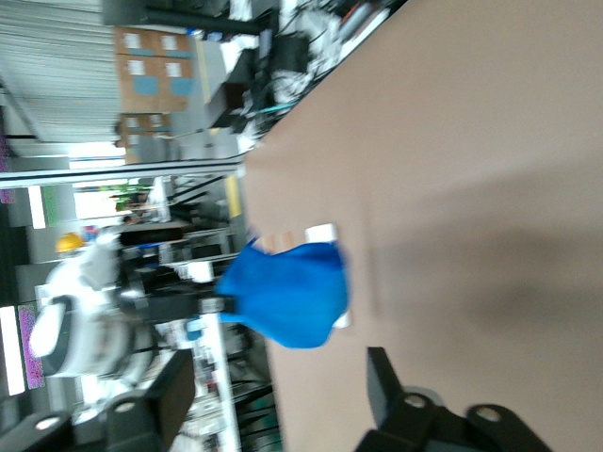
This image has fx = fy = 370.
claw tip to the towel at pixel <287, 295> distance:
262 millimeters
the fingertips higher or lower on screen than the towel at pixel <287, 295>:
lower
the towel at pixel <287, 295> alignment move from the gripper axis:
5 millimeters to the left, 49 millimeters down
